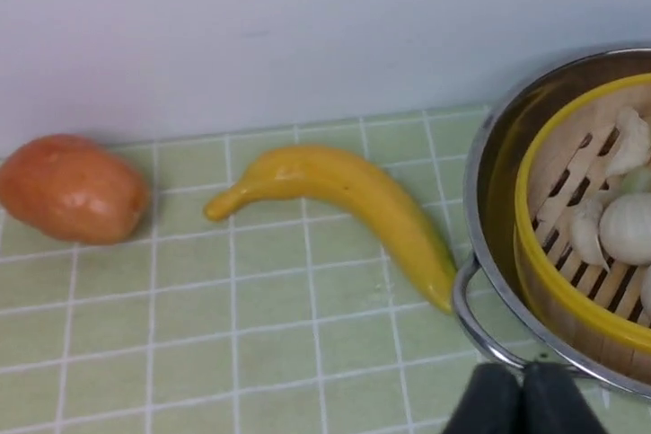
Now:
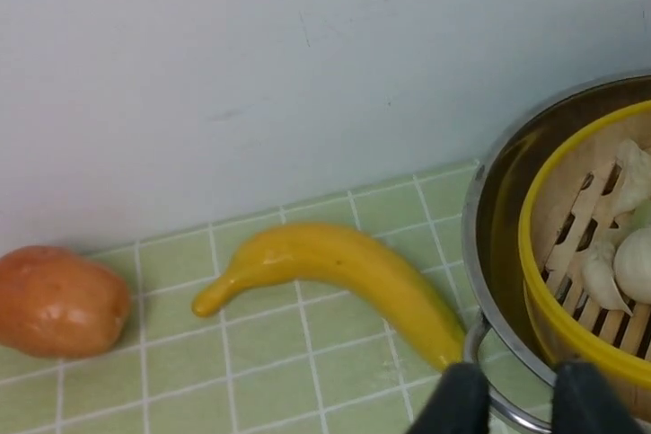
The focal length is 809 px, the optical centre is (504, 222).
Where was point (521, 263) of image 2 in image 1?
[515, 210]
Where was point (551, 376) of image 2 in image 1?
[528, 320]
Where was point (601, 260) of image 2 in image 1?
[588, 217]
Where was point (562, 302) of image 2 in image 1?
[547, 251]
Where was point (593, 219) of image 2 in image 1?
[586, 178]
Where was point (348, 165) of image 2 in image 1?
[362, 95]
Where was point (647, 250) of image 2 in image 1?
[632, 215]
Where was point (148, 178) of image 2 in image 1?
[173, 83]
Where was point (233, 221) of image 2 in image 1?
[248, 134]
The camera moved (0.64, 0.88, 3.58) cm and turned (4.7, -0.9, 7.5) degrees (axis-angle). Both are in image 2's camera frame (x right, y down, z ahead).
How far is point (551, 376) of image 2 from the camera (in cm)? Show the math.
In image 1: (528, 320)
Lens distortion: small
Without the rotation = (528, 320) rotated by (-4.7, 0.9, -7.5) degrees = (558, 383)
Shift in x = 558 - 551 = 7 px, too small to triangulate
Estimated depth ≈ 40.2 cm
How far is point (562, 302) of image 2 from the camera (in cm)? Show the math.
In image 1: (547, 251)
Lens distortion: small
Without the rotation = (547, 251) rotated by (-4.7, 0.9, -7.5) degrees = (568, 311)
Shift in y = 311 - 302 = 9 px, too small to triangulate
Estimated depth ≈ 46.2 cm
